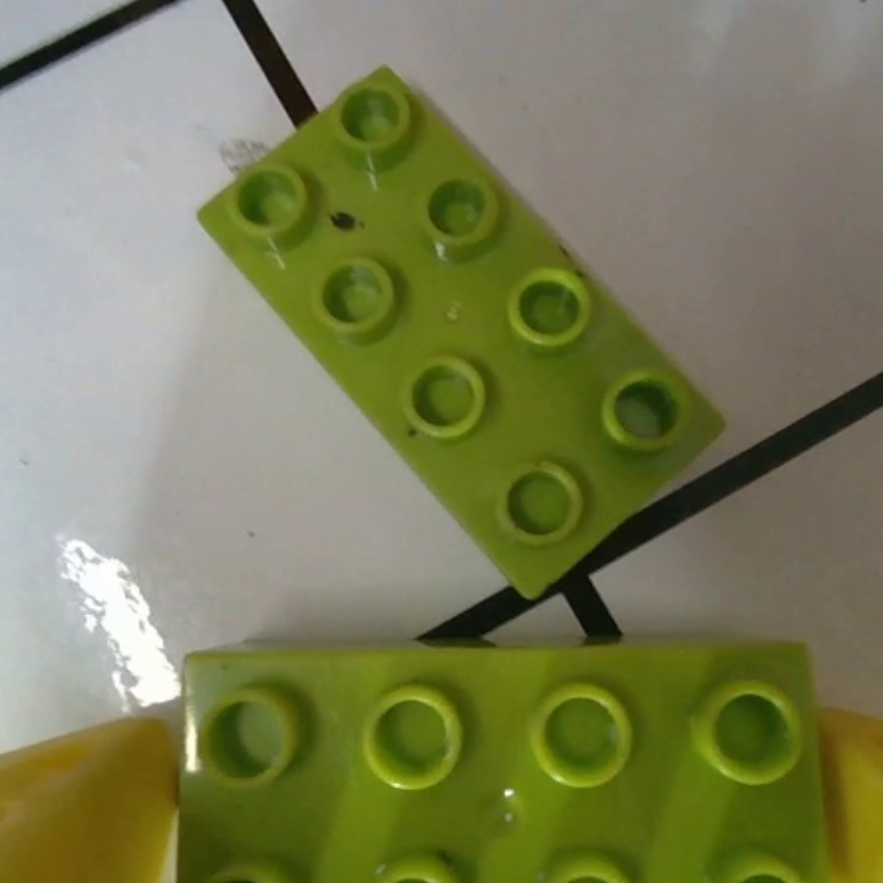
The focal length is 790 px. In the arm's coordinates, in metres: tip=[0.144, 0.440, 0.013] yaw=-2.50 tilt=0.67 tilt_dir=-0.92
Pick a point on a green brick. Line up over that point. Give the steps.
Green brick: pixel (498, 768)
Going straight down, the gripper lands at: (474, 757)
Offset right in the picture ≈ 0.003 m
Offset up in the picture ≈ 0.002 m
Picture right, in the arm's axes = (cos(yaw), sin(yaw)) = (cos(-2.50), sin(-2.50)) = (-0.801, -0.598)
Picture up, in the arm's axes = (-sin(yaw), cos(yaw)) = (0.598, -0.801)
Move = offset right * picture right + offset up * picture up = 0.003 * (-0.801, -0.598) + 0.002 * (0.598, -0.801) = (-0.001, -0.003) m
New position = tip + move = (0.144, 0.440) + (-0.001, -0.003) = (0.143, 0.437) m
Length of the move = sqrt((-0.001)^2 + (-0.003)^2) = 0.003 m
Already lined up (within 0.02 m)? 0.003 < 0.02, so yes
